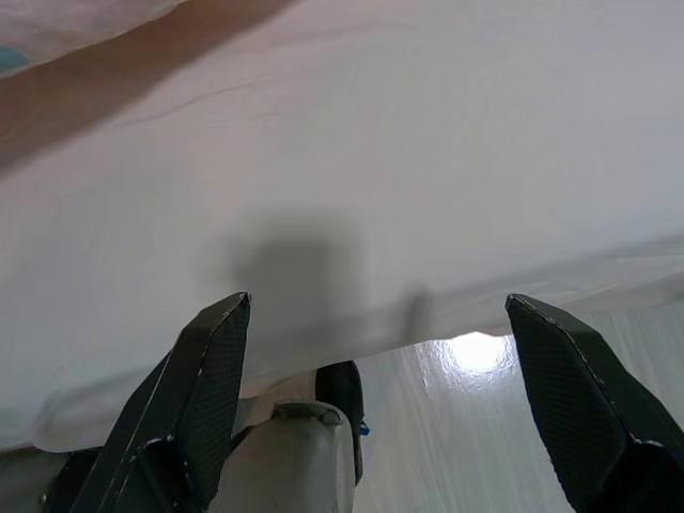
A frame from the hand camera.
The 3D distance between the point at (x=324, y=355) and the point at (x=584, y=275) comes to 149 mm.
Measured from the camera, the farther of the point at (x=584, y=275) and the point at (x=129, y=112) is the point at (x=129, y=112).
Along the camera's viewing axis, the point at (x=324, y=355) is 244 mm out.
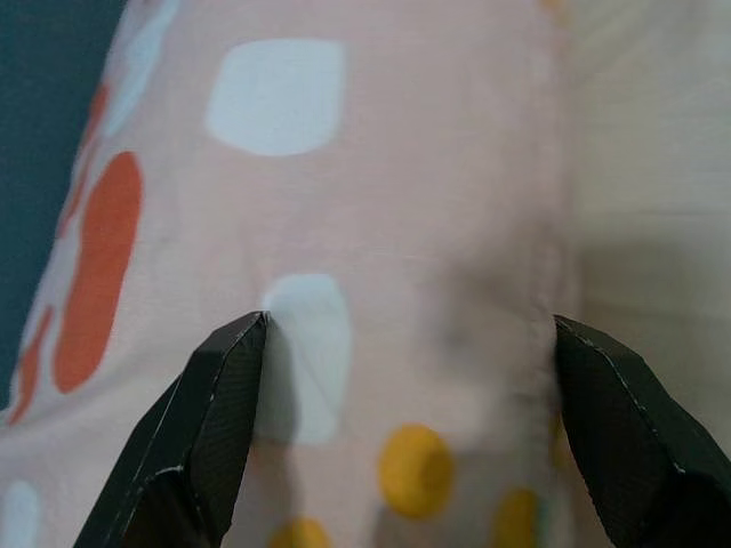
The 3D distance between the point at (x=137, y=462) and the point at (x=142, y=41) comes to 142 mm.
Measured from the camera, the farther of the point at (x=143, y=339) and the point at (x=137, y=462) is the point at (x=143, y=339).
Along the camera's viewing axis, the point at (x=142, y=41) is 154 mm out.
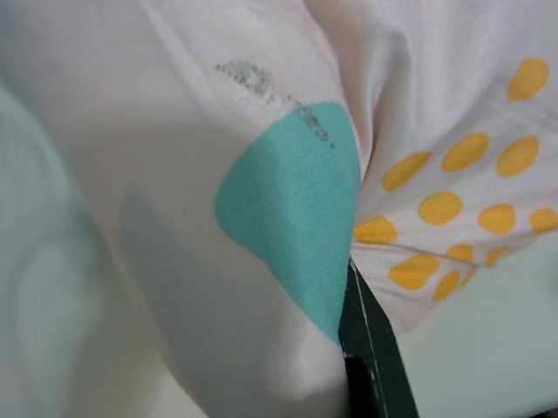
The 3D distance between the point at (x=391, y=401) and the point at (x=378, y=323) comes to 15 mm.
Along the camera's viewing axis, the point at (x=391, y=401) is 62 mm out.
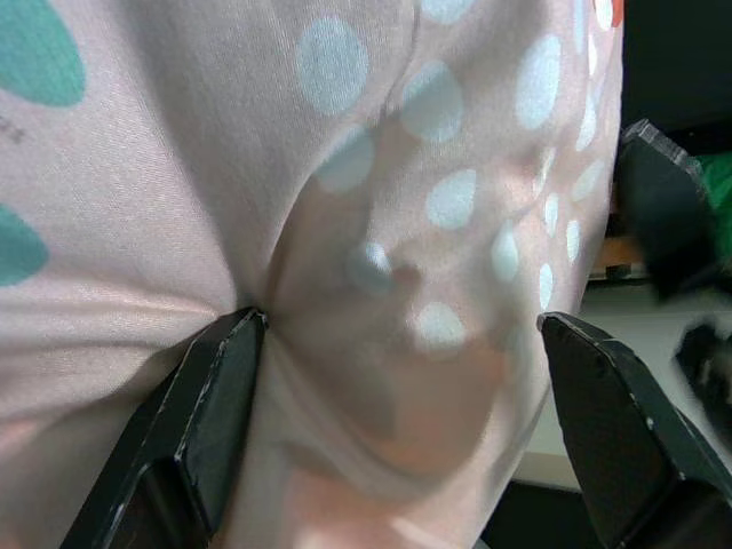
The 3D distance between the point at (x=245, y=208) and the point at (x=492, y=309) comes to 65 mm.
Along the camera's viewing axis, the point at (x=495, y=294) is 116 mm out.
